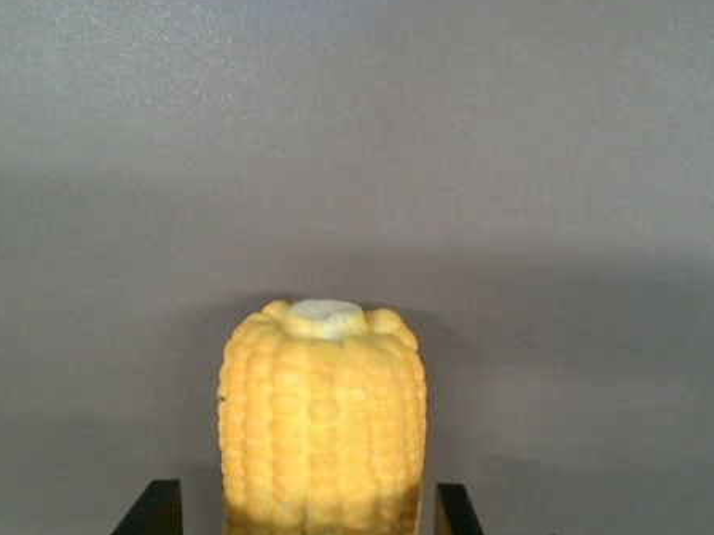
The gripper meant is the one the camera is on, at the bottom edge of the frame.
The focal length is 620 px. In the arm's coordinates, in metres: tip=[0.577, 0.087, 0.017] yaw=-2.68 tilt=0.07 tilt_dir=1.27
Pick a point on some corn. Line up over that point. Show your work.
Corn: at (321, 476)
Where the gripper would land: (312, 511)
Gap right in the image ≈ 0.005 m
Gap up in the image ≈ 0.023 m
Image right, in the arm's axes = (cos(yaw), sin(yaw)) = (cos(-2.68), sin(-2.68)) = (-0.895, -0.445)
Image up, in the arm's axes = (-sin(yaw), cos(yaw)) = (0.445, -0.895)
Move = gap right × image right + gap up × image up = 0.005 × (-0.895, -0.445) + 0.023 × (0.445, -0.895) = (0.006, -0.023) m
Target = tip + move = (0.577, 0.087) + (0.006, -0.023) = (0.583, 0.064) m
Distance to move = √(0.006² + (-0.023)²) = 0.024 m
Lined up before the move (within 0.02 m)? 0.024 ≥ 0.02, so no
